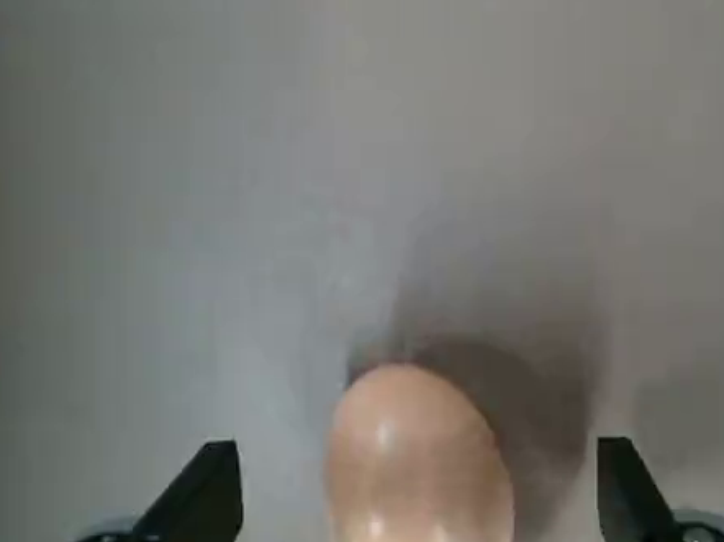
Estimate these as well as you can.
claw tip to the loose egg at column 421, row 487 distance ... 2.1 centimetres.
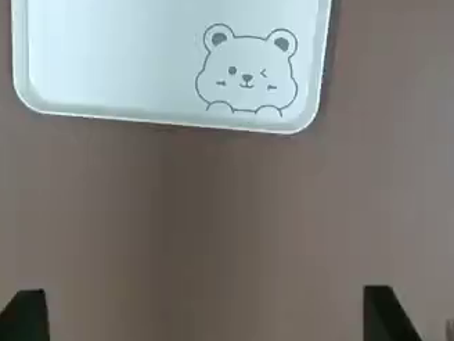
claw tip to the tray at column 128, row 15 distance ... 41.2 centimetres.
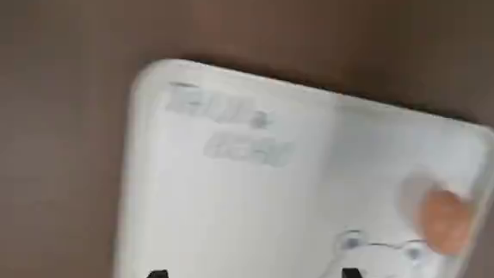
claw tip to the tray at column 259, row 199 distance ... 13.6 centimetres.
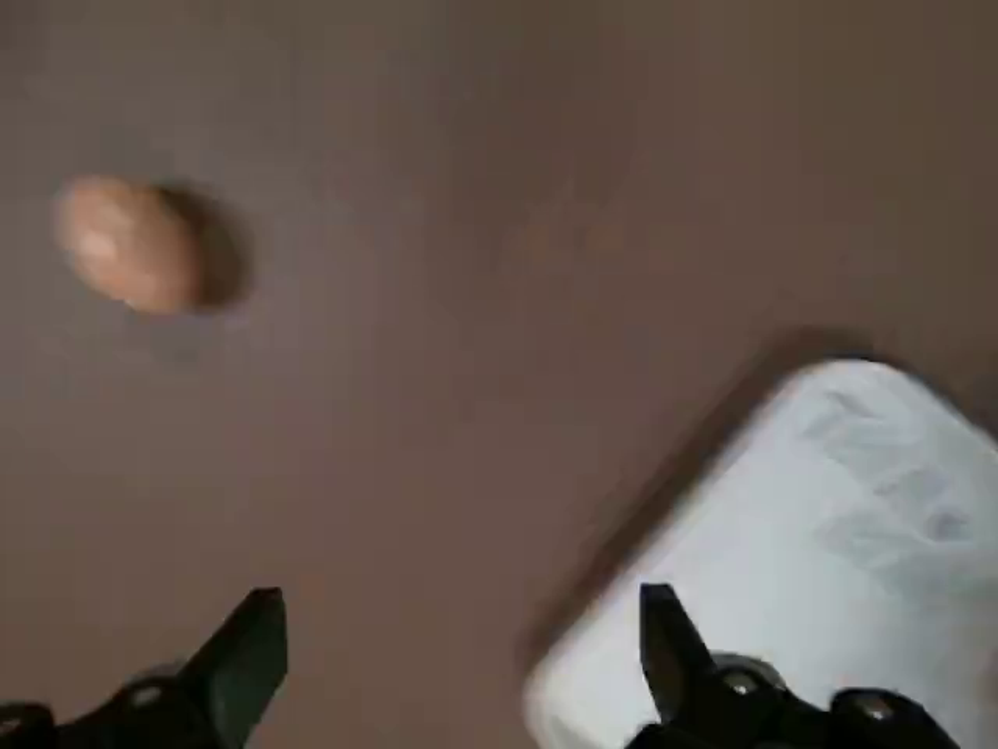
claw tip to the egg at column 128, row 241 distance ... 19.1 centimetres.
